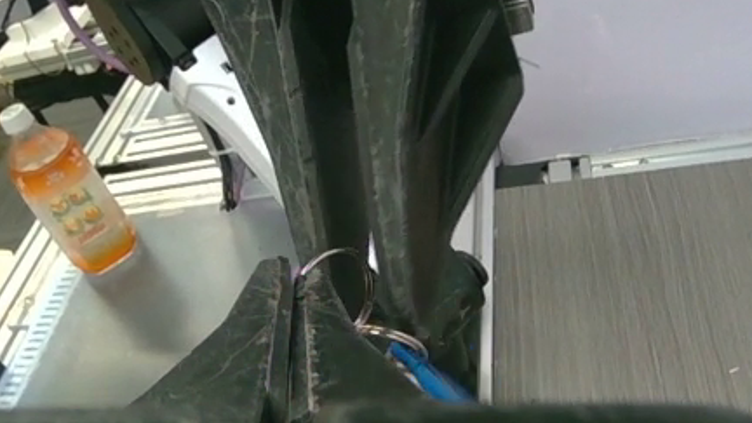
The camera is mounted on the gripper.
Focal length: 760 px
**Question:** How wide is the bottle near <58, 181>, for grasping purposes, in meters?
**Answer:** Just about 0.074 m.

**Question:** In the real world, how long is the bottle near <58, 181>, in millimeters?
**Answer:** Around 205 mm long.

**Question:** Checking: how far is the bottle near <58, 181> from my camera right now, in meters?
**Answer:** Close to 0.767 m.

